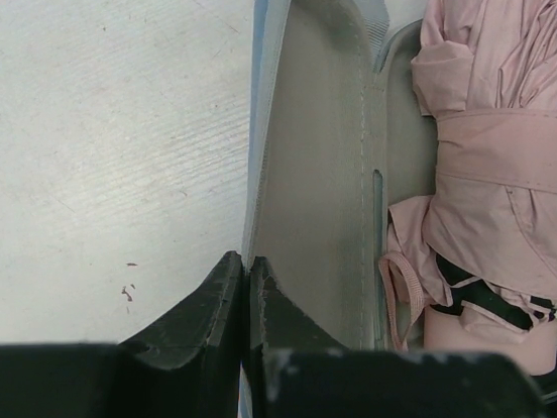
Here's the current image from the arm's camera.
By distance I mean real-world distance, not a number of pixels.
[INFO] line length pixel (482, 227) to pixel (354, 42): 10.7 cm
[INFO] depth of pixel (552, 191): 16.9 cm
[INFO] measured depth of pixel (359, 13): 21.5 cm
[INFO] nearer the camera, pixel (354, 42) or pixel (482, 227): pixel (482, 227)
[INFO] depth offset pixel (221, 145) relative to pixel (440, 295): 3.7 cm
